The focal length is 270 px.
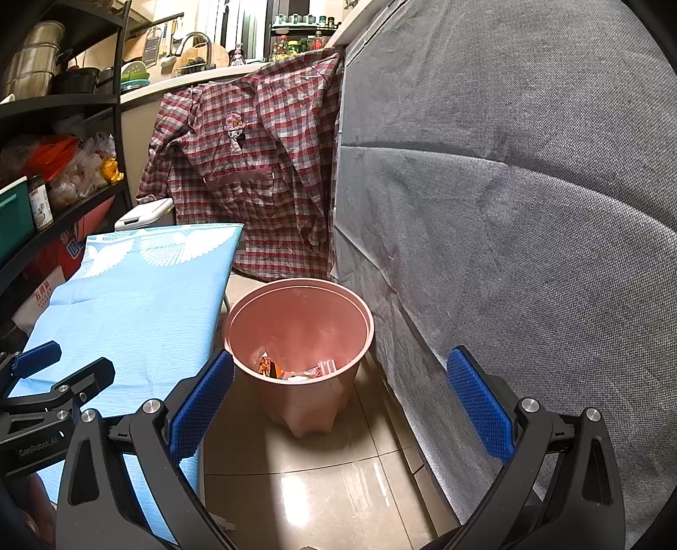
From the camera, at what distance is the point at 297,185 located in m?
0.678

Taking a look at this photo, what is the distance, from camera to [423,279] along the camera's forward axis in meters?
0.268

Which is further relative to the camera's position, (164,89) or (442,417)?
(164,89)

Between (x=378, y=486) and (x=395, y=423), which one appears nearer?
(x=378, y=486)

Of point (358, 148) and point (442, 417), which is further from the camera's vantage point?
point (358, 148)

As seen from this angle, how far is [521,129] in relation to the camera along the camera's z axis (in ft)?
0.370

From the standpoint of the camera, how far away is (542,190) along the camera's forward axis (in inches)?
4.32

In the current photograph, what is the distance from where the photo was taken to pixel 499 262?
0.512 ft

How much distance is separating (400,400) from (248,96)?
895 mm

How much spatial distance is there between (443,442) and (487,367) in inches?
4.84

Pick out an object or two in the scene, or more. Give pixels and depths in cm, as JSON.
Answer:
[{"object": "red-and-white checked shirt", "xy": [254, 169], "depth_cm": 76.3}, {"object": "grey fabric cover", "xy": [533, 212], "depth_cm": 12.0}, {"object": "tiled floor", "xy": [323, 482], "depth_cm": 40.6}, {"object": "pink wastebasket", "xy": [299, 341], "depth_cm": 56.9}]

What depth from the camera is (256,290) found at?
487 mm

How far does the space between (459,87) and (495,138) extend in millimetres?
61

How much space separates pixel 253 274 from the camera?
997 millimetres

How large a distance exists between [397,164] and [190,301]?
1.183 feet

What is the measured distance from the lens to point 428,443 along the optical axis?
0.834ft

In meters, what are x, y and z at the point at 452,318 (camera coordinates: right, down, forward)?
(0.101, 0.038, 0.216)

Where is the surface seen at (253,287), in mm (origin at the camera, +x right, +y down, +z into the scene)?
(-324, 45, 974)
